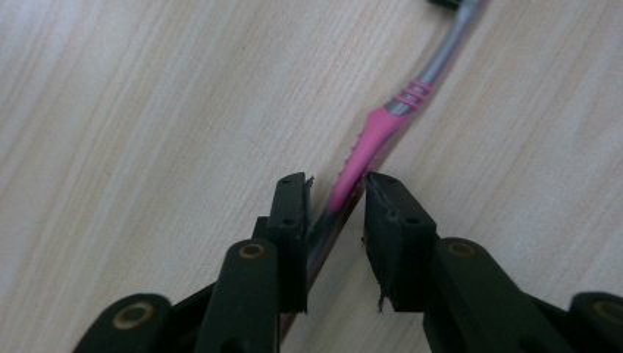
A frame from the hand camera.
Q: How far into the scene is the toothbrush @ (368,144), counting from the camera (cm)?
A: approximately 11.0 cm
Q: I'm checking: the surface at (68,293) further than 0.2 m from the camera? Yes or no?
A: no
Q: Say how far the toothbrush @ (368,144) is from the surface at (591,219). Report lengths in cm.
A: approximately 7.7 cm
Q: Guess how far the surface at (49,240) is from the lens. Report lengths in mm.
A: approximately 138 mm
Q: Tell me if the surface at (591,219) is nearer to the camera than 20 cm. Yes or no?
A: yes
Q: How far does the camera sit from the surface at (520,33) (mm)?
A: approximately 107 mm
